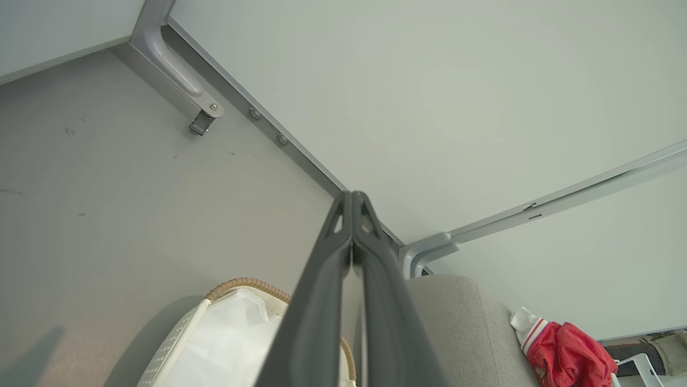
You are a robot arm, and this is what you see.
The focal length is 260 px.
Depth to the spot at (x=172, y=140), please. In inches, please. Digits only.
22.5

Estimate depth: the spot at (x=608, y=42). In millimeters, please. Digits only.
479

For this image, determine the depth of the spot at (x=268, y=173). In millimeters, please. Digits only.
749

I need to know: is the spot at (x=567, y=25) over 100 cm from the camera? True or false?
false

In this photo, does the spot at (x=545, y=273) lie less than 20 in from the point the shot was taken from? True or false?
false

